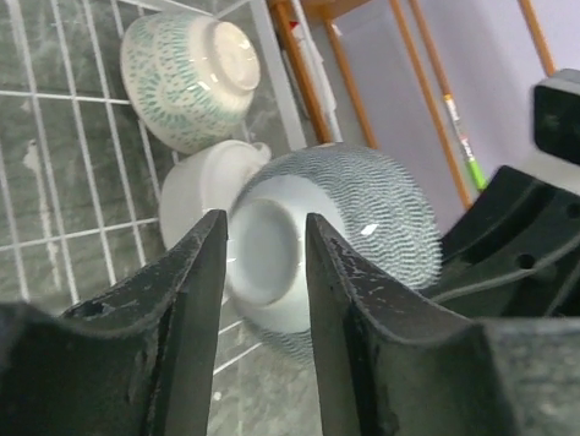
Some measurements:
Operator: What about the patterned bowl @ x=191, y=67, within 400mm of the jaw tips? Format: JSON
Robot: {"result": true}
